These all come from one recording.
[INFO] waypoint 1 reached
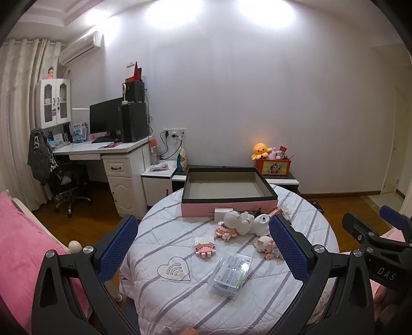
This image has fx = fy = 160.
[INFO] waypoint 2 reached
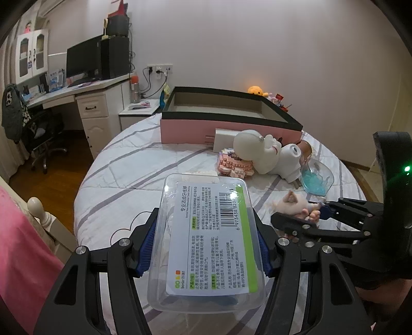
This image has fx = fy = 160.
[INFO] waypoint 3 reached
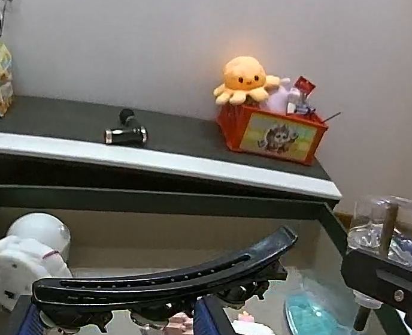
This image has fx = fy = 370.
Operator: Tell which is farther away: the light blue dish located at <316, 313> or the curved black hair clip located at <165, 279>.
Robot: The light blue dish.
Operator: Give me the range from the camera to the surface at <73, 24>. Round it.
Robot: 42 in.
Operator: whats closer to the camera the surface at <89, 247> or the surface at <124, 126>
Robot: The surface at <89, 247>.
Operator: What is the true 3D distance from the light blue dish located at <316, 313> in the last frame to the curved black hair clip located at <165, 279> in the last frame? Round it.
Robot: 8 in.
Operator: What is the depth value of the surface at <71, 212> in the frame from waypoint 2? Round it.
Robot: 33 in.
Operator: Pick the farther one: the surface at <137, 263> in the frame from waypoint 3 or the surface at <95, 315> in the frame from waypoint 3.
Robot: The surface at <137, 263> in the frame from waypoint 3.
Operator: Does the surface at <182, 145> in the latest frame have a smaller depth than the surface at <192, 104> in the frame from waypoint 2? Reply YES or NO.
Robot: NO.
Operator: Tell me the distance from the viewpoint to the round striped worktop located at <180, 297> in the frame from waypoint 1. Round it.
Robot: 8 in.
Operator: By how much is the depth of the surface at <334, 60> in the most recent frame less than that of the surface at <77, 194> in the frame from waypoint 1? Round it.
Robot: 9 in.
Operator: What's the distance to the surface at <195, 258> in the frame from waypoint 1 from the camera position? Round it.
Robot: 12 in.
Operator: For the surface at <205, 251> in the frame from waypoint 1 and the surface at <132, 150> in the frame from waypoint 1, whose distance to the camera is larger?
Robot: The surface at <132, 150> in the frame from waypoint 1.
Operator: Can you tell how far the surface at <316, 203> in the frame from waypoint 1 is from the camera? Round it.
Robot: 61 in.
